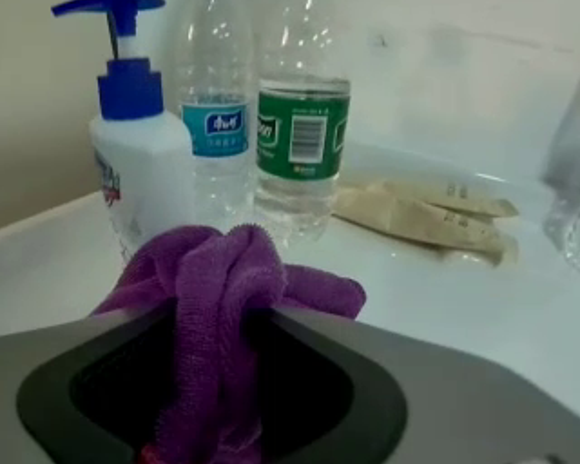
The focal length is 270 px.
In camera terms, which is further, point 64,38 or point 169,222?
point 64,38

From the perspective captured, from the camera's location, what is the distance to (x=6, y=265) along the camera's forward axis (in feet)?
0.432

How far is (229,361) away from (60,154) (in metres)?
0.556

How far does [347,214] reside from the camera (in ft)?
0.844

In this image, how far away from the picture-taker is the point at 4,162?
31.8cm

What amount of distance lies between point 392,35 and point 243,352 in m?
0.319

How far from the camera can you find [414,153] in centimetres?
30.5

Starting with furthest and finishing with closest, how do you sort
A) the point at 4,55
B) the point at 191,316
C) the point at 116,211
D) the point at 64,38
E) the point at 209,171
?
the point at 64,38
the point at 4,55
the point at 209,171
the point at 116,211
the point at 191,316

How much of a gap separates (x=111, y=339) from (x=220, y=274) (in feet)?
0.140

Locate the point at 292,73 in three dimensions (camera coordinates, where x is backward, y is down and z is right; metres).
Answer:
(-0.157, -0.099, 0.005)

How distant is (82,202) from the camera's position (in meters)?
0.200

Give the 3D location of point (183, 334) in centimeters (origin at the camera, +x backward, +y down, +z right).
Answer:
(-8.7, 3.5, -3.4)

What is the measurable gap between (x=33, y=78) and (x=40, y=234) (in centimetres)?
42.1

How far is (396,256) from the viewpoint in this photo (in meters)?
0.229

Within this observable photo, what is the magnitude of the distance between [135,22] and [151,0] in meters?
0.012

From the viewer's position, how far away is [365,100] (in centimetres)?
30.0

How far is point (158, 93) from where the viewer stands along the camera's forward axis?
0.328 ft

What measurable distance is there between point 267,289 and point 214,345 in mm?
27

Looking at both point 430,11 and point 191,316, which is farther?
point 430,11

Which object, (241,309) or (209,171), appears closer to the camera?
(241,309)

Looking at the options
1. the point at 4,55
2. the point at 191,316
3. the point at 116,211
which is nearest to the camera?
the point at 191,316

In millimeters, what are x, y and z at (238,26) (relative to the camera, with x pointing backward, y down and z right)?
(-162, -149, -32)

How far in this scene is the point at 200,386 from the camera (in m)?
0.086
